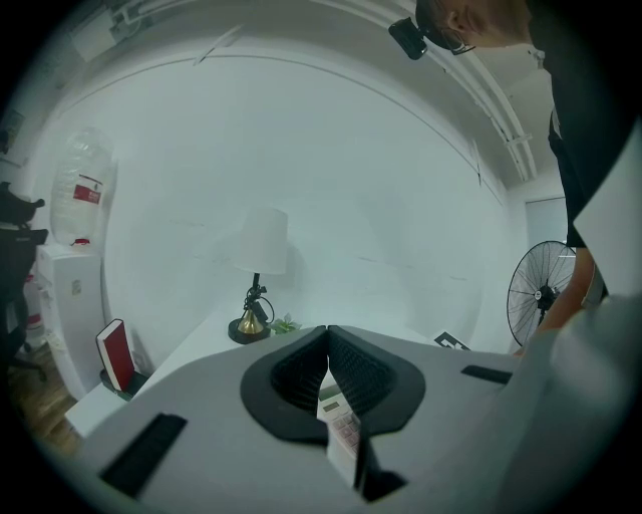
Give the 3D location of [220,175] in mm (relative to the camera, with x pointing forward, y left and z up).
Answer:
(486, 401, 312)

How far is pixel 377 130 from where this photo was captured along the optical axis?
0.684m

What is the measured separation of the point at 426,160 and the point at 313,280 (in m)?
1.044

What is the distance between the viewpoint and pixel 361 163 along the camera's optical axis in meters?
0.653

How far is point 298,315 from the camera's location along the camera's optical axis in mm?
579

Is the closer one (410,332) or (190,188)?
(190,188)

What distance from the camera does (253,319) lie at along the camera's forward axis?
0.401 metres

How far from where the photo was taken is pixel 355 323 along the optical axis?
642mm

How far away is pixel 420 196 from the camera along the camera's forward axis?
755 mm

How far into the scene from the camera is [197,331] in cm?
32.8

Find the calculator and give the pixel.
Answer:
(342, 427)

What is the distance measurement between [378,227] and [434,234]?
0.424 meters

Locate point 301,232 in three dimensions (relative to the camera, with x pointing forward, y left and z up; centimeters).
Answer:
(58.1, 8.3, 8.7)

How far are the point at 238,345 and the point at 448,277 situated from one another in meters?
1.158

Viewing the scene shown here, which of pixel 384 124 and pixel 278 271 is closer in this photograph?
pixel 278 271

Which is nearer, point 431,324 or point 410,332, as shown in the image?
point 410,332

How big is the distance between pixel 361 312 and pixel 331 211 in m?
0.466

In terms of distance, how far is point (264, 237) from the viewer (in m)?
0.378
